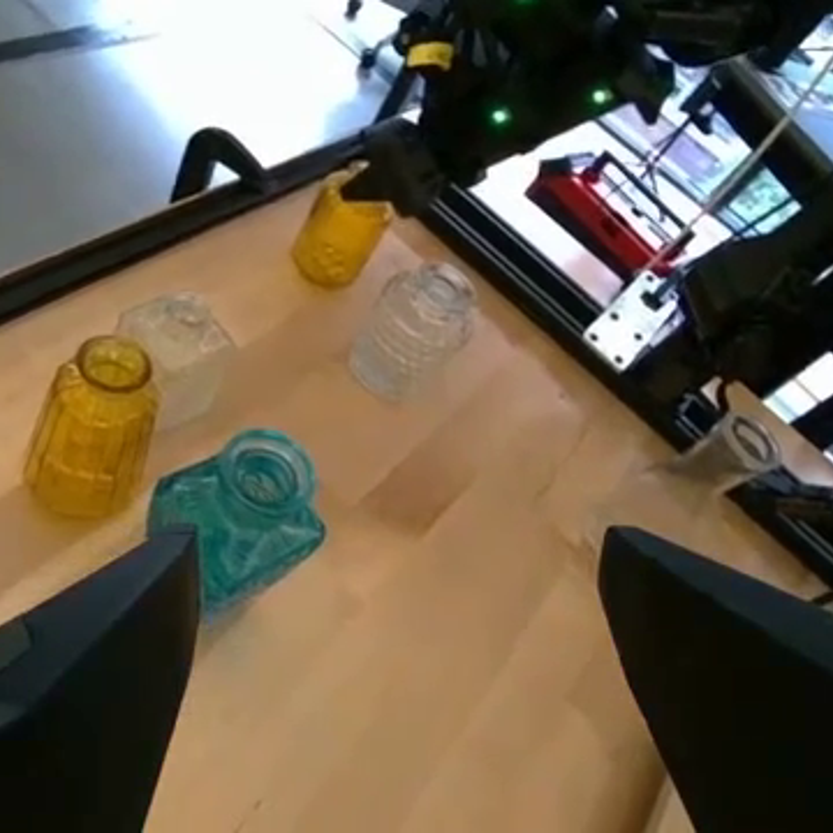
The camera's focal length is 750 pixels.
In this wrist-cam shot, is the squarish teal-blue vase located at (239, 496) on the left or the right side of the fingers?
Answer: Left
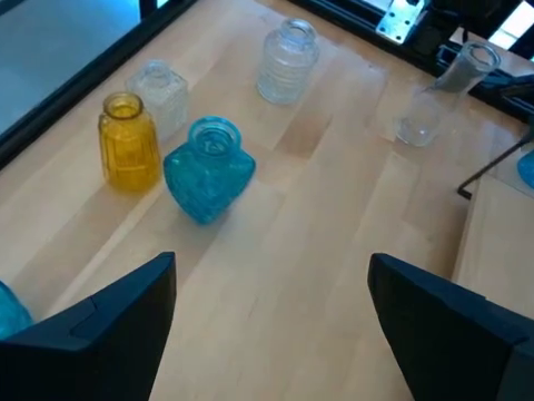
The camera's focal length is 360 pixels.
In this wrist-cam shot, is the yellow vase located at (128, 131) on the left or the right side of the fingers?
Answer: Left
